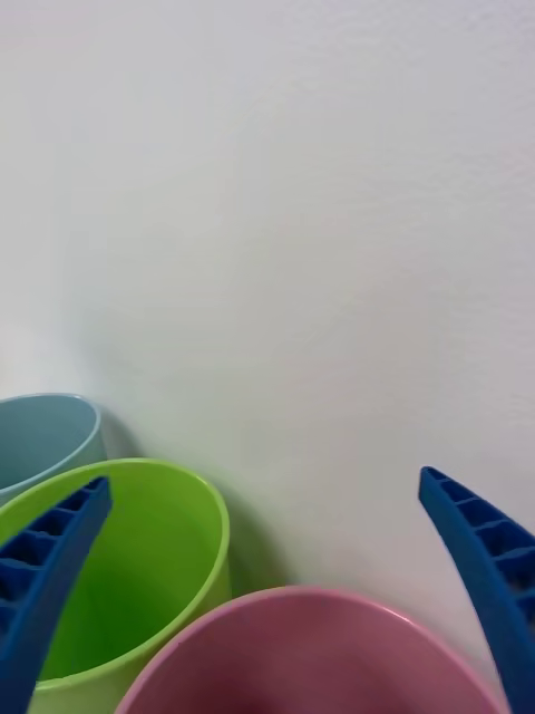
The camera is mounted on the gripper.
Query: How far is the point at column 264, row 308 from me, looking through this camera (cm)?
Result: Roughly 24.6 centimeters from the viewpoint.
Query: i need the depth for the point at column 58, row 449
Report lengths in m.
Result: 0.467 meters, roughly.
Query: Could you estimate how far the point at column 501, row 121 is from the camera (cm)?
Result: That's 14.4 centimeters.
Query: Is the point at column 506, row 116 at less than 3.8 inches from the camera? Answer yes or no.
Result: No.
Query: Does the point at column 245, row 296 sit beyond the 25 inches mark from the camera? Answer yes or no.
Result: No.
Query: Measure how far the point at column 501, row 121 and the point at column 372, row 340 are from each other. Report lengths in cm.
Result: 9.7 centimeters
